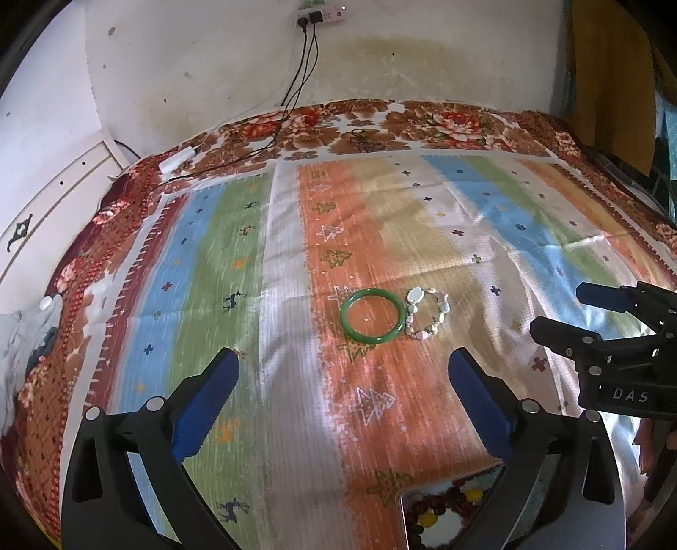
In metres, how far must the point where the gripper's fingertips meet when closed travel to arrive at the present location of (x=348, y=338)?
0.145

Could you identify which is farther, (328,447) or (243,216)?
(243,216)

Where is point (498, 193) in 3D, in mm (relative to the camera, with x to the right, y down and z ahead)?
(333, -184, 464)

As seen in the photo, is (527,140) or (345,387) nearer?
(345,387)

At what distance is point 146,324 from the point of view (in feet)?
0.958

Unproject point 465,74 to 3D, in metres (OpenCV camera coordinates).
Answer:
(0.482, -0.810, 0.701)

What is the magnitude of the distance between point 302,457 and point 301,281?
21.4 cm

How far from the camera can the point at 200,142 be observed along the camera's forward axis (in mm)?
750

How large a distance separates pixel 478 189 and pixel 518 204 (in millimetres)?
93

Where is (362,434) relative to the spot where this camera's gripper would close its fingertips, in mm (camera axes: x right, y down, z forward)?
(17, 102, 69)

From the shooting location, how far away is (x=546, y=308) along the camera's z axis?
264 mm

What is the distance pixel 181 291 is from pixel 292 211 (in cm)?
23.4

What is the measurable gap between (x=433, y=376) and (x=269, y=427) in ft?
0.541

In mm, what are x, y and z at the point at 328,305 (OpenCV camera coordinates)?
(-17, 31, 305)

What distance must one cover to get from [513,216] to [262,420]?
1.649 feet

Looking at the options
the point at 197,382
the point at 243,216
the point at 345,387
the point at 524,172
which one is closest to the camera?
the point at 197,382

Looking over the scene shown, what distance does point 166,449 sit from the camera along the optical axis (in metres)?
0.046

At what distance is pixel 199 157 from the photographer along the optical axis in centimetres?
69.9

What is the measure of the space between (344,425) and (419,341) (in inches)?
4.60

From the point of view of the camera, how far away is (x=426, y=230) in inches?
15.10

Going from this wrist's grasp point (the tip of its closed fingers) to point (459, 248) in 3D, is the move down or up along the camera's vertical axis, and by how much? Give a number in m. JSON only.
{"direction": "up", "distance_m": 0.080}

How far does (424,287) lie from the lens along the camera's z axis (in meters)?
0.310

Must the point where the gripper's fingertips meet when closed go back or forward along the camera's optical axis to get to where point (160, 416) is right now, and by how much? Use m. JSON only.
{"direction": "back", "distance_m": 0.074}

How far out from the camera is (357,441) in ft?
0.639

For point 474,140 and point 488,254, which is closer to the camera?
point 488,254

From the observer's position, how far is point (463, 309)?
0.282 metres

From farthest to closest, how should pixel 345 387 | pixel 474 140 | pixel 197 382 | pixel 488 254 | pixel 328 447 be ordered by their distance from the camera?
1. pixel 474 140
2. pixel 488 254
3. pixel 345 387
4. pixel 328 447
5. pixel 197 382
